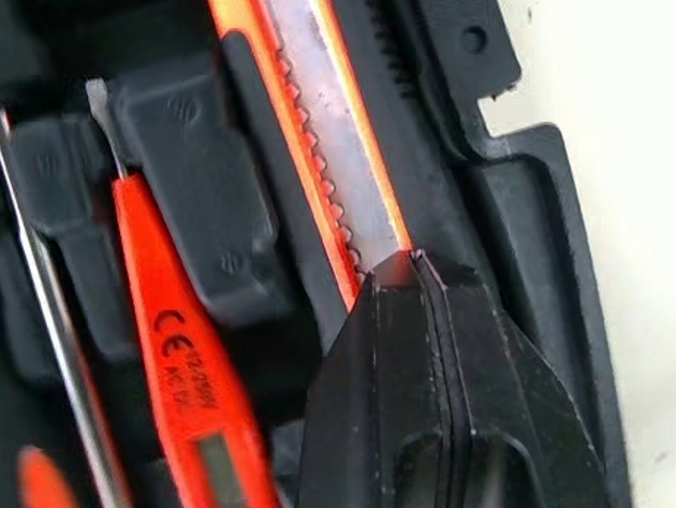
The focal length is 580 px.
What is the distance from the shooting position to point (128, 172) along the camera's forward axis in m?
0.11

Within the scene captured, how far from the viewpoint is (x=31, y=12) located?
10.9 centimetres

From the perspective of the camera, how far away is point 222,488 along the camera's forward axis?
0.355ft

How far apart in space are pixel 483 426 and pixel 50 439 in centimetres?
8.6

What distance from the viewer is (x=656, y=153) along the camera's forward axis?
0.11 meters

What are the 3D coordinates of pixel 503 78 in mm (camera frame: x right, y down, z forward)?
(30, -32, 103)

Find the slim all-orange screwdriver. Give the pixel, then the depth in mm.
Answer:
(181, 370), 108 mm

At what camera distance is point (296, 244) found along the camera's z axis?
0.11 m

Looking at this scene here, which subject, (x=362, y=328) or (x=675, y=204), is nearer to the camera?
(x=362, y=328)

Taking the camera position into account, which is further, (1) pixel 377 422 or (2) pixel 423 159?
(2) pixel 423 159

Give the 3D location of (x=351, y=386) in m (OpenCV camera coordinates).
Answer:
(0.002, 0.015, 0.067)

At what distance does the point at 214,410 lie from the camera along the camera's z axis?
0.11 metres

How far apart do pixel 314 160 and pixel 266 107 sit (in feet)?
0.04

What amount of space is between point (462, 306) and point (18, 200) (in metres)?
0.08

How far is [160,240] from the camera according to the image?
0.353 ft

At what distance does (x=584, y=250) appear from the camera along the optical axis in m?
0.10

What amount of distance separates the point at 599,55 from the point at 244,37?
2.71 inches

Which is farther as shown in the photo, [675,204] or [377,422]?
[675,204]
